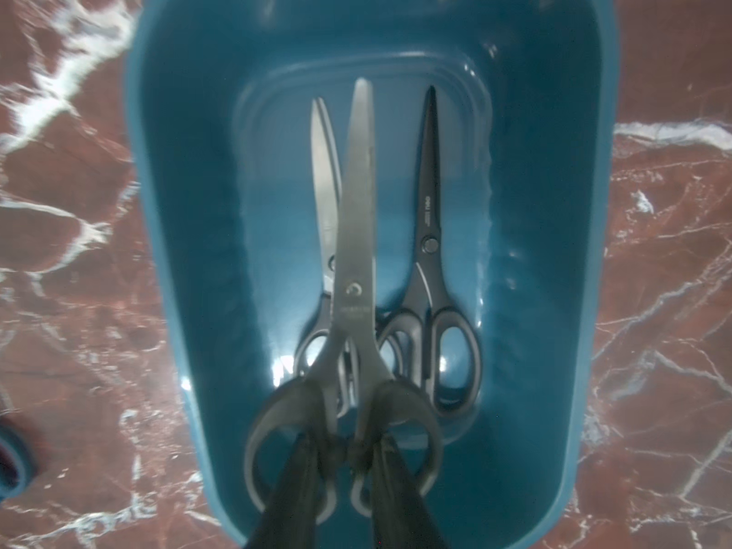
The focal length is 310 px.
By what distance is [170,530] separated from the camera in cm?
22.5

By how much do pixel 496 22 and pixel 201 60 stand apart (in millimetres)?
127

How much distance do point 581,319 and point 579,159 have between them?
0.182ft

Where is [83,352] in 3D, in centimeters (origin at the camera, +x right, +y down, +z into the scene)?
(-18.6, 4.8, 18.9)

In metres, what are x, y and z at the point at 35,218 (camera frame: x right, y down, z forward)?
(-0.198, -0.031, 0.168)

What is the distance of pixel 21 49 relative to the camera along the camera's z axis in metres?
0.148

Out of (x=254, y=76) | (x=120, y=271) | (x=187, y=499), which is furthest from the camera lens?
(x=187, y=499)

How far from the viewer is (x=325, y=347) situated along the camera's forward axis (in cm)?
9.9

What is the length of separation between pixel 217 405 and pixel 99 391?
0.400 feet

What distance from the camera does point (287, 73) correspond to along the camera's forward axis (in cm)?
15.3

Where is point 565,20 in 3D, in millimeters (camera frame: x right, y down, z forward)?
(68, -81, 110)

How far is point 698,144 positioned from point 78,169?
1.125 ft

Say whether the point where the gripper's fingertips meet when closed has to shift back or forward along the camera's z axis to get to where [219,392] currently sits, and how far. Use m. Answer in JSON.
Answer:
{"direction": "forward", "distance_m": 0.051}

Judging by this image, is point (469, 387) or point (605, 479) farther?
point (605, 479)

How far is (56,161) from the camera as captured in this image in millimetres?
162

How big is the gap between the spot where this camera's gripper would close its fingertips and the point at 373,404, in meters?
0.017

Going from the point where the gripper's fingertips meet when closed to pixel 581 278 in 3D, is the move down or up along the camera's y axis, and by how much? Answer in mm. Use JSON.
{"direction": "up", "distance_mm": 48}

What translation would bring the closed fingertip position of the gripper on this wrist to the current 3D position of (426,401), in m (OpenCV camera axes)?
(0.025, -0.014, -0.001)

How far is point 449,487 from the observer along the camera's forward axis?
181 millimetres

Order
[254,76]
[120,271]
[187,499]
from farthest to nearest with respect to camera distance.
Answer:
[187,499] > [120,271] > [254,76]

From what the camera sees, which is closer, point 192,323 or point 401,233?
point 192,323

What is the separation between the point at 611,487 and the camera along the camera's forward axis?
23.0 cm

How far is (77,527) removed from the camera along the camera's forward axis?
0.725ft

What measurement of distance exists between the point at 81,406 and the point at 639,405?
37.3 centimetres

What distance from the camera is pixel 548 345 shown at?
0.471ft

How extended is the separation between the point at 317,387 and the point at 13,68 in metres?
0.230

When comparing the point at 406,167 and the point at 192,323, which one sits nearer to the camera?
the point at 192,323
